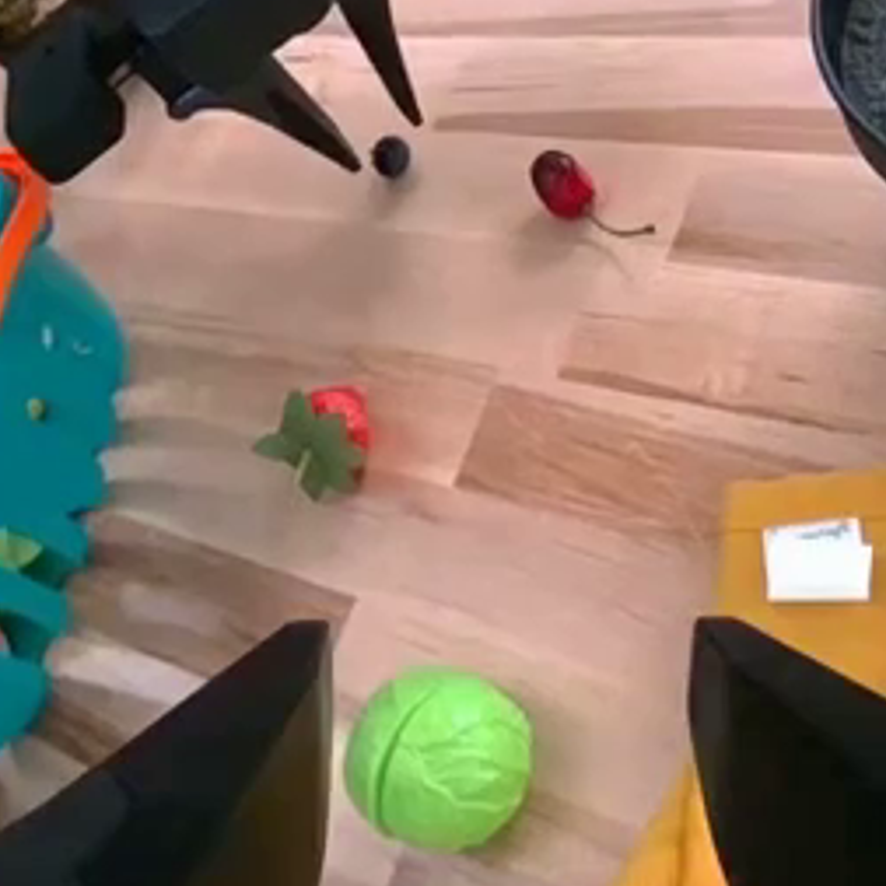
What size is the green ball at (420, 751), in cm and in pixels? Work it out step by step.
Real size ≈ 4.8 cm
Endpoints: (356, 730), (526, 787)
Size in the image = √((526 - 356)² + (787 - 730)²) = 179 px
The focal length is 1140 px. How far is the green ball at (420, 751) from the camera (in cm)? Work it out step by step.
Depth = focal length × real size / size in the image = 1140 × 4.8 / 179 = 30.6 cm
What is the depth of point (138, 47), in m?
0.396
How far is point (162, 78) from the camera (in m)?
0.387
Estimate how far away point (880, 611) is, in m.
0.279
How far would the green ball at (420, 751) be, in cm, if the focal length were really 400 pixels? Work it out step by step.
Depth = focal length × real size / size in the image = 400 × 4.8 / 179 = 10.7 cm
